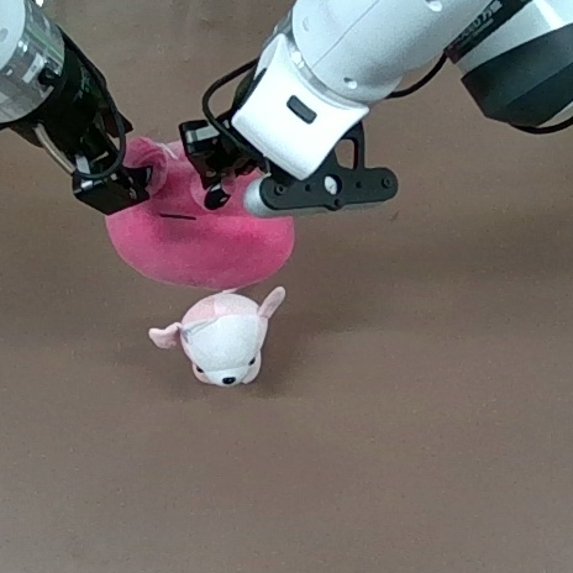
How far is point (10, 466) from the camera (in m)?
1.082
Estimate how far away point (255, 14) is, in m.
1.317
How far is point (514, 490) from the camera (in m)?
1.053
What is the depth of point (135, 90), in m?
1.285
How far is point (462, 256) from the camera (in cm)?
117.3
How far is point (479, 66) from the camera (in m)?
0.539
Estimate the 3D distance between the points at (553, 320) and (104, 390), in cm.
63.1
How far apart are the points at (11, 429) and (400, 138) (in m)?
0.703
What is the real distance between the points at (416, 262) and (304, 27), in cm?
69.1
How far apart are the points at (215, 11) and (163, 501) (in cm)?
78.4
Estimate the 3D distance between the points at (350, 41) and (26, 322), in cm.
79.8
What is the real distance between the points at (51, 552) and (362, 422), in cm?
43.6
